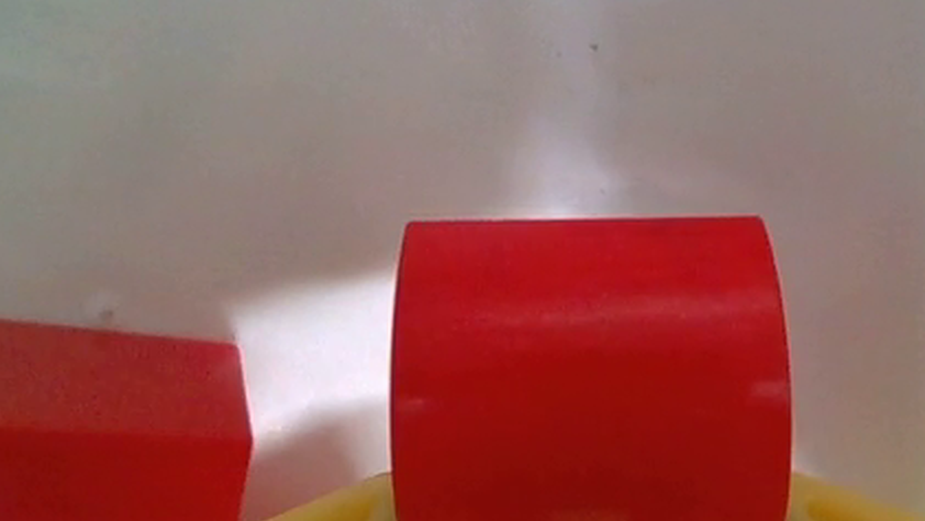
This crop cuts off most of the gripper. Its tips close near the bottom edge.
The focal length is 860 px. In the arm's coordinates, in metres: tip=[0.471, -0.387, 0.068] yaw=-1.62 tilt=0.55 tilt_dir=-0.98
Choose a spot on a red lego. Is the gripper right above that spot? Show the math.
Red lego: at (594, 392)
Where the gripper would land: (586, 519)
Offset right in the image: about -0.010 m
Offset up in the image: about 0.024 m
Image right, in the arm's axes = (cos(yaw), sin(yaw)) = (cos(-1.62), sin(-1.62)) = (-0.049, -0.999)
Image up, in the arm's axes = (-sin(yaw), cos(yaw)) = (0.999, -0.049)
Move = offset right * image right + offset up * image up = -0.010 * (-0.049, -0.999) + 0.024 * (0.999, -0.049) = (0.024, 0.009) m
Goal = tip + move = (0.471, -0.387) + (0.024, 0.009) = (0.495, -0.378) m
Length of the move = sqrt(0.024^2 + 0.009^2) = 0.026 m
Lined up (within 0.02 m)? 0.026 >= 0.02, so no
